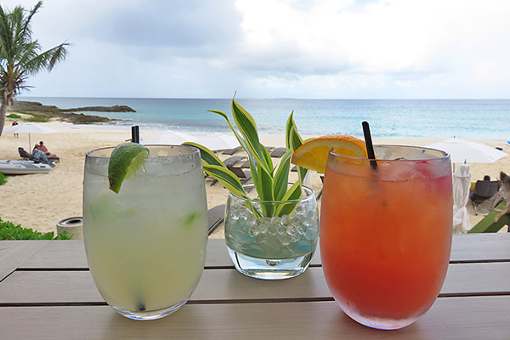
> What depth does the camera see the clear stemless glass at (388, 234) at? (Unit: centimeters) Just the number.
34.5
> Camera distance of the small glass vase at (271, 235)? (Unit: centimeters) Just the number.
45.3
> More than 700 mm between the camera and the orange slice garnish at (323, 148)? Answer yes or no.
No
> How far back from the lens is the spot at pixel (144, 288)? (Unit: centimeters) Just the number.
36.5
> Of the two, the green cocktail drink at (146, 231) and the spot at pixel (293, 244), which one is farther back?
spot at pixel (293, 244)
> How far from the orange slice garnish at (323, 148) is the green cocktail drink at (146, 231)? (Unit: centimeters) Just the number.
14.1
